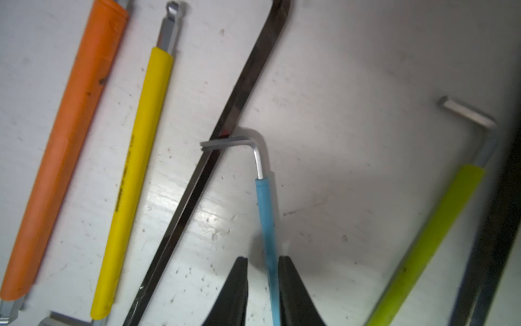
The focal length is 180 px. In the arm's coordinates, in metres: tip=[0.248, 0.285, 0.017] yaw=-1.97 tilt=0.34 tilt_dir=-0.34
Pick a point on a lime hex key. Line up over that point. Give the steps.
Lime hex key: at (161, 57)
Spot straight below the gripper: (261, 256)
Gap right in the image ≈ -0.044 m
Gap up in the image ≈ 0.094 m
Image right, in the arm's axes = (cos(yaw), sin(yaw)) = (cos(-1.97), sin(-1.97)) = (-0.389, -0.921)
Image up, in the arm's axes = (-sin(yaw), cos(yaw)) = (0.921, -0.389)
Move = gap right * image right + gap up * image up = -0.044 * (-0.389, -0.921) + 0.094 * (0.921, -0.389) = (0.104, 0.004) m
New position = tip + move = (0.248, 0.285) + (0.104, 0.004) = (0.352, 0.289) m
Distance to move = sqrt(0.104^2 + 0.004^2) = 0.104 m
Already lined up (within 0.02 m)? 0.104 >= 0.02, so no
